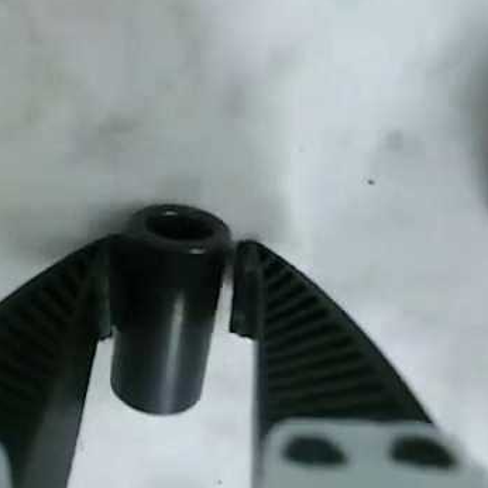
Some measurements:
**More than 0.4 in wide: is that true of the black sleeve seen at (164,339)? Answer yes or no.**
Yes.

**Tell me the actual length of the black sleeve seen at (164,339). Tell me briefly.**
The object referred to as the black sleeve seen at (164,339) is roughly 1.6 in long.

